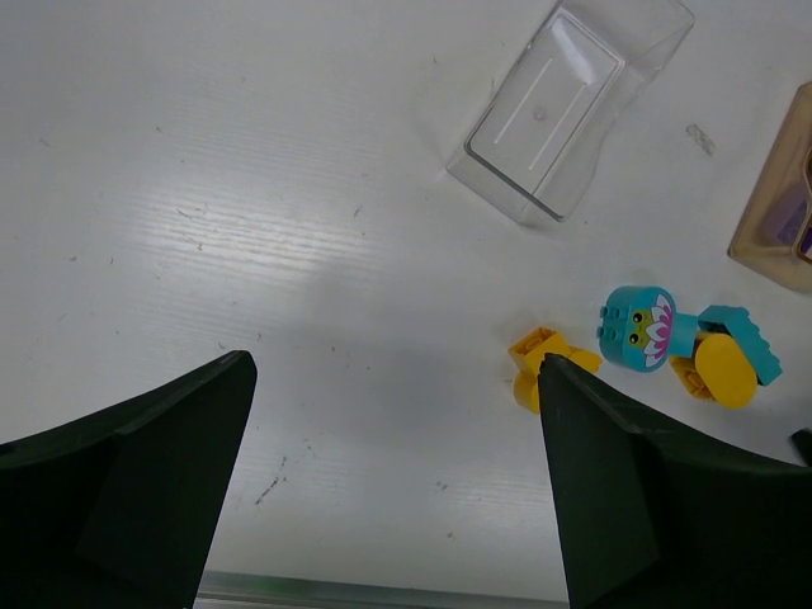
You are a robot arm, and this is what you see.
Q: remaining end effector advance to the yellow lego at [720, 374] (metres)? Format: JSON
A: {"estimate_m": 0.12}
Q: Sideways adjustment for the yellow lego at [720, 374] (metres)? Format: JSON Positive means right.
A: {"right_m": 0.24}
